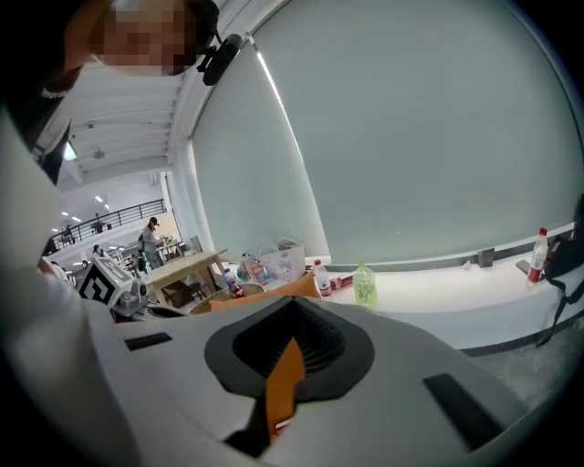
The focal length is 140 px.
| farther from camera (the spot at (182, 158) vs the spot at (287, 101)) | spot at (182, 158) |
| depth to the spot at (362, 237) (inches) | 25 |
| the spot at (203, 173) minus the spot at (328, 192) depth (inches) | 36 |
